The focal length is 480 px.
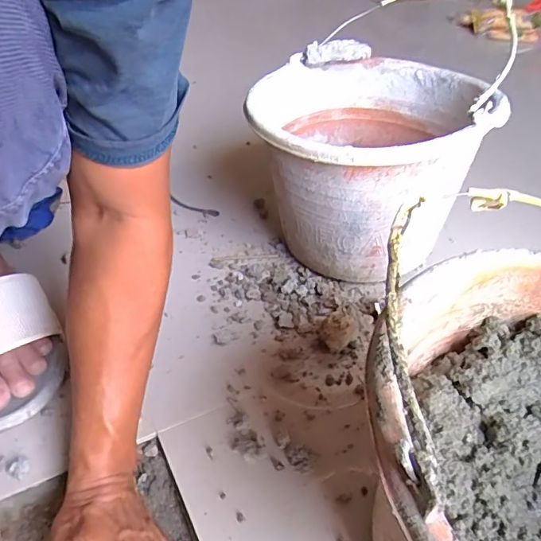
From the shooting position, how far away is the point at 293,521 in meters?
0.380

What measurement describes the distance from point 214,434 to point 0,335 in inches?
8.28

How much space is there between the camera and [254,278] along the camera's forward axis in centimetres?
57.6

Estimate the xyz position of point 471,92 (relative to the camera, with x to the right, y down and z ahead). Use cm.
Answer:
(24.0, -21.3, 57.3)

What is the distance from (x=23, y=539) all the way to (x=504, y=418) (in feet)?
1.233

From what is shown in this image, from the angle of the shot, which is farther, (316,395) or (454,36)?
(454,36)

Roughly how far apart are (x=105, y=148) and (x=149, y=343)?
15.7 centimetres

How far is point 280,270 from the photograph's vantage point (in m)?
0.587

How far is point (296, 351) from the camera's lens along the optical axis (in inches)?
19.78

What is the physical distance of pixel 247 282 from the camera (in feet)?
1.868

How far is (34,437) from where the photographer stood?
410mm

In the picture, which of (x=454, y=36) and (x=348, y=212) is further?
(x=454, y=36)

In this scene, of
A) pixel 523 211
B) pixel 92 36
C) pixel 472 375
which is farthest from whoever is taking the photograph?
pixel 523 211

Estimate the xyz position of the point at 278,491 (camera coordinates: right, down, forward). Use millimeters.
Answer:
(6, 183, 397)

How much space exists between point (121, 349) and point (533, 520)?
1.007 ft

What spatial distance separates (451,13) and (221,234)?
4.166ft

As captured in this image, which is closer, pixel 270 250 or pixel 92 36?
pixel 92 36

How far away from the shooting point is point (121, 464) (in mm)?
373

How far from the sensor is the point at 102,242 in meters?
0.353

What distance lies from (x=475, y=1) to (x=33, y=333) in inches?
59.31

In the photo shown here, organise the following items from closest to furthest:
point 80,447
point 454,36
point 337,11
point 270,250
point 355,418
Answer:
point 80,447 < point 355,418 < point 270,250 < point 454,36 < point 337,11

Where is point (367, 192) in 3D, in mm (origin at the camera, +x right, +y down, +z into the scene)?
(92, -74, 455)

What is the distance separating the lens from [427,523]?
0.195 metres
